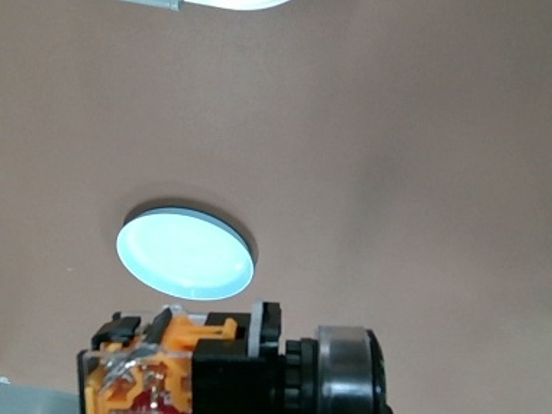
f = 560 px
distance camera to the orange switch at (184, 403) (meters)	0.120
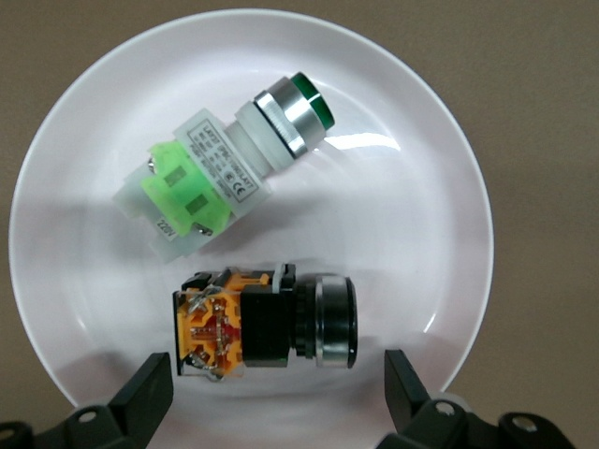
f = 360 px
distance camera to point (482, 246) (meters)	0.140
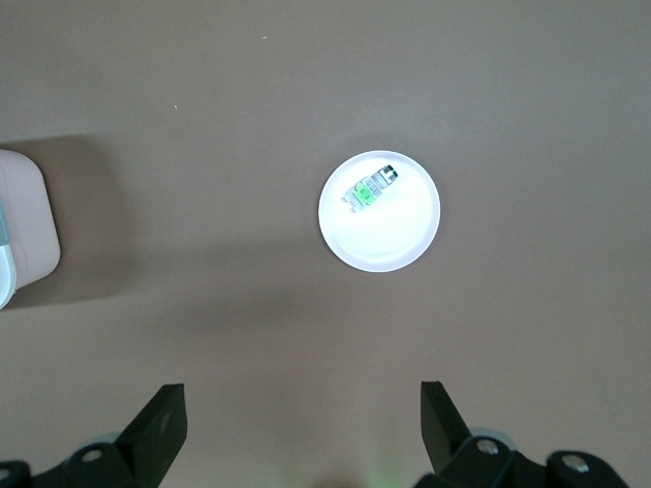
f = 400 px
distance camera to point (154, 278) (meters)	0.646
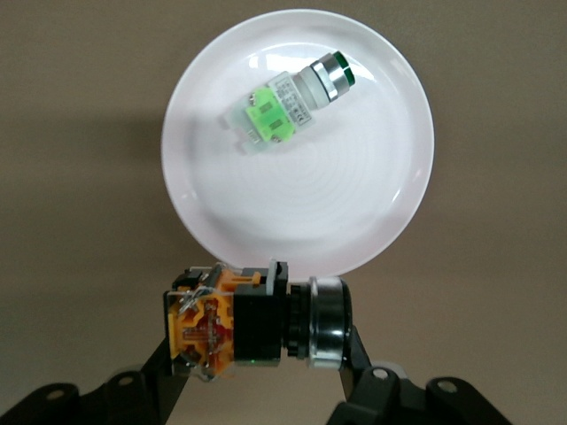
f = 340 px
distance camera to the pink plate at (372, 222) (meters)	0.263
